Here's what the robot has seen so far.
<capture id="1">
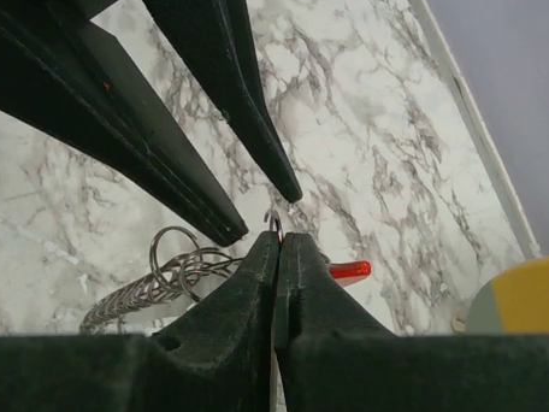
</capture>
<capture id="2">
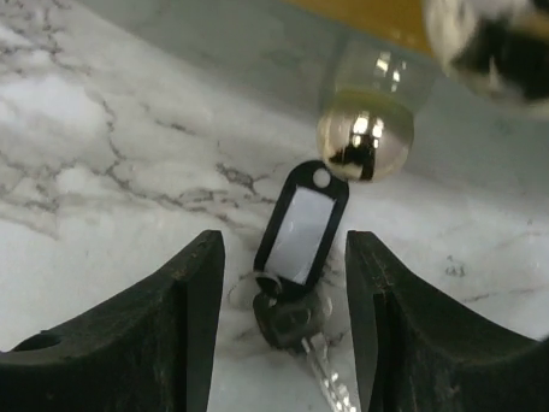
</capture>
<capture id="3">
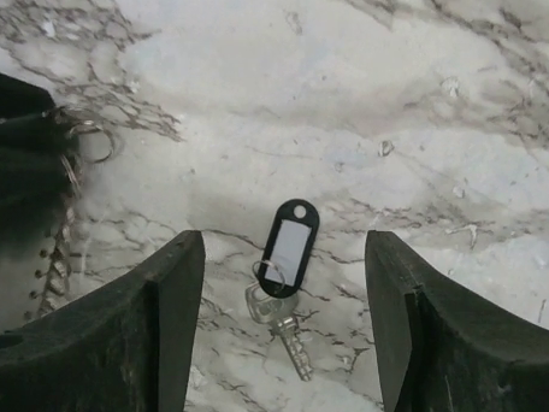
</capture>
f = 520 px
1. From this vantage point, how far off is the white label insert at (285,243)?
257mm.
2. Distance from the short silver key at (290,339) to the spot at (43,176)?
134mm.
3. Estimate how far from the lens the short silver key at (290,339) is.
255mm.
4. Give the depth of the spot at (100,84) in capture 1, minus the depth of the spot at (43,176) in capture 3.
-112mm.
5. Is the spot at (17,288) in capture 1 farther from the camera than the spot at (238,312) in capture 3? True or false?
True.
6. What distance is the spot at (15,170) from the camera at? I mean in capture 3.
216mm.
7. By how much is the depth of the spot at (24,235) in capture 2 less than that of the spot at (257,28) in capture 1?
485mm.
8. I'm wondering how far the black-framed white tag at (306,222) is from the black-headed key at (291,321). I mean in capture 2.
33mm.
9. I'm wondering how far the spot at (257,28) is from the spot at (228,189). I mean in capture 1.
230mm.
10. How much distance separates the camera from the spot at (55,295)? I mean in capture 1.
482mm.
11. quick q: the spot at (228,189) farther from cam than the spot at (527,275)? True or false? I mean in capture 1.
True.
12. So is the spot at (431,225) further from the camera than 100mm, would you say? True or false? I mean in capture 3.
True.
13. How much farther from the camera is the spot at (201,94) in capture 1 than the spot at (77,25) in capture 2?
421mm.
